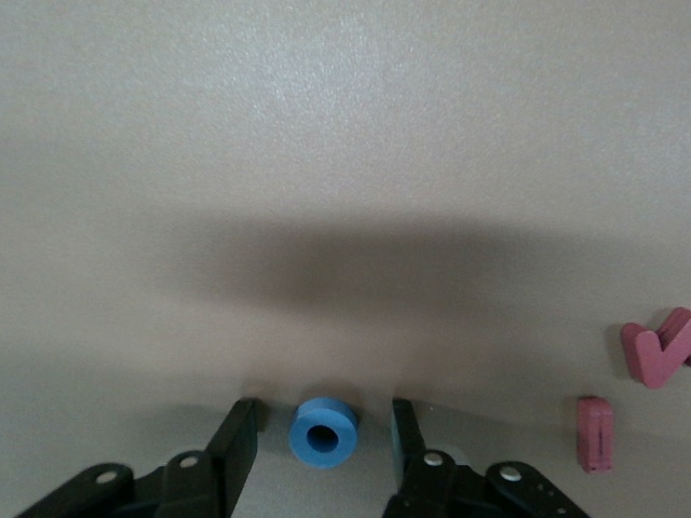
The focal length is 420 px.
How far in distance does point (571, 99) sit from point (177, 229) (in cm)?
13.2

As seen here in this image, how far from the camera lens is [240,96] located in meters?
0.129

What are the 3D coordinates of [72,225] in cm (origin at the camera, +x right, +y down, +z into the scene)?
(-9.3, -1.3, 14.0)

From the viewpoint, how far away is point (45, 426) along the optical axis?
158mm

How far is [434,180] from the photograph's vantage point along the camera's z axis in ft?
0.440

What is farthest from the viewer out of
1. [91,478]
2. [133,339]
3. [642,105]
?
[133,339]

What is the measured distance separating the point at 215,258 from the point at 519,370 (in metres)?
0.114

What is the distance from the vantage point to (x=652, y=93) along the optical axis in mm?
127

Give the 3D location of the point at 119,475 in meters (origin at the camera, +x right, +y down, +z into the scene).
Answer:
(-0.059, 0.054, 0.106)

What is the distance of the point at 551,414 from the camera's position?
152 mm

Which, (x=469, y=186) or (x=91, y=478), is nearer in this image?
(x=91, y=478)

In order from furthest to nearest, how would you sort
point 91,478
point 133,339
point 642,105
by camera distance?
point 133,339
point 642,105
point 91,478

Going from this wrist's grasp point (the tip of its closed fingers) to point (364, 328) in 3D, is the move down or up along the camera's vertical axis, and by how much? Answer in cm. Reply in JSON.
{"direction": "up", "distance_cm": 4.0}

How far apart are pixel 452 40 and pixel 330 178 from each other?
0.055 meters

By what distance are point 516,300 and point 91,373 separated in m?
0.155

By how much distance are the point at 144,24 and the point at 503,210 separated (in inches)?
4.94

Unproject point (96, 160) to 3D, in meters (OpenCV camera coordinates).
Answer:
(-0.082, -0.034, 0.135)

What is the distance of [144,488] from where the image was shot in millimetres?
110

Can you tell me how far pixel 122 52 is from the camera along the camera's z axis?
12.7 centimetres

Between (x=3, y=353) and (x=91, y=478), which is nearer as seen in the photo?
(x=91, y=478)

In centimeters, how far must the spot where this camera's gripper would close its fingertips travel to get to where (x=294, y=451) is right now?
1.8

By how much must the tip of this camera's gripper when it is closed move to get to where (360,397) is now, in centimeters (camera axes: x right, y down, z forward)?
(1.4, -1.3, -1.2)

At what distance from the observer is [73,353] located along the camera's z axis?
0.495ft

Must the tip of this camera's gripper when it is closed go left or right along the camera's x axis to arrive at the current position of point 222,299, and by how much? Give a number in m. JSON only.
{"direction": "left", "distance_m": 0.033}

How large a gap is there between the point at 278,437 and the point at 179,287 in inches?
2.62

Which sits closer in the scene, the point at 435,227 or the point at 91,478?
the point at 91,478

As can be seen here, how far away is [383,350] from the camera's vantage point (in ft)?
0.485
